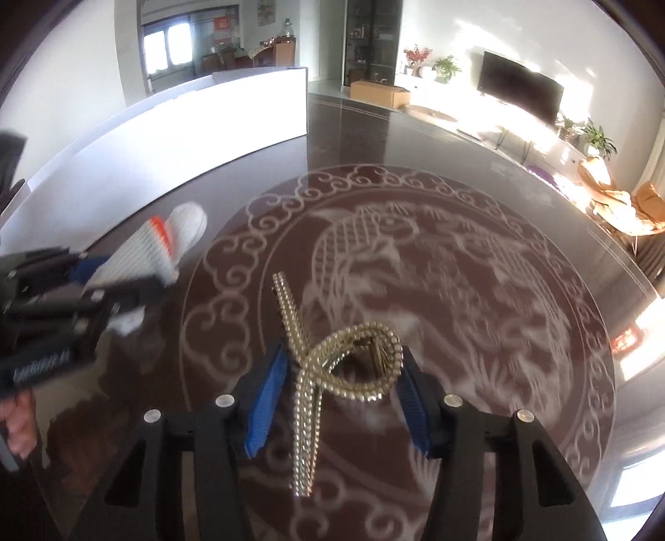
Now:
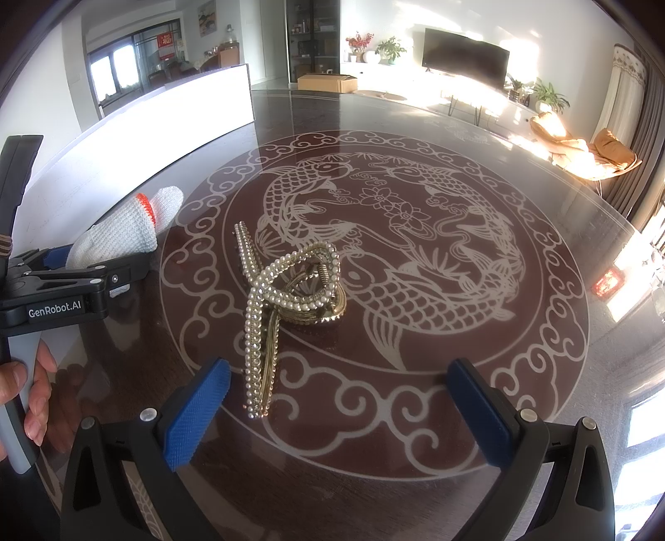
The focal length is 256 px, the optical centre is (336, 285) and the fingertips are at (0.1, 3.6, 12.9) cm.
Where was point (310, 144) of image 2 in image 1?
[371, 182]
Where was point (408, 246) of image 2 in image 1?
[469, 355]
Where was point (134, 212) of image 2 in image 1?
[148, 243]
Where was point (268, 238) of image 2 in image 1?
[315, 321]
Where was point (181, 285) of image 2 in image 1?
[205, 357]
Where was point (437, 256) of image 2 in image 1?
[495, 371]
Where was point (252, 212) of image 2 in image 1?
[297, 274]
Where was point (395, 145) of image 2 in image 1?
[463, 200]
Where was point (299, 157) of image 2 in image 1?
[358, 199]
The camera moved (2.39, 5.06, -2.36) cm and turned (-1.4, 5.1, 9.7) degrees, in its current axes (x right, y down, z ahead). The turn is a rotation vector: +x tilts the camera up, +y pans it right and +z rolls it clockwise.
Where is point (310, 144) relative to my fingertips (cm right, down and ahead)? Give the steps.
Match in image 1: (371, 182)
Lens distortion: too large to triangulate
Depth by eye ~ 25.7 cm
Right of the camera ~ -2.9 cm
Down from the camera ~ -15.9 cm
From the fingertips = (right, down, depth) - fingertips = (-2.9, -15.9, 25.7) - (0.1, 3.6, 12.9) = (-3.0, -19.5, 12.8) cm
Is that point where the fingertips would close? no
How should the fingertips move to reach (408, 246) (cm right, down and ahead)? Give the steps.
Match in image 1: (469, 355)
Lens distortion: too large to triangulate
Depth by eye ~ 16.0 cm
Right of the camera = (x - centre x) * depth / focal length = (408 - 336) * 16.0 / 256 = 4.5 cm
Down from the camera = (y - centre y) * depth / focal length = (246 - 285) * 16.0 / 256 = -2.4 cm
From the fingertips = (right, down, depth) - fingertips = (4.5, -2.4, 16.0) - (0.1, 3.6, 12.9) = (4.4, -6.0, 3.1) cm
Is that point where the fingertips would close? no
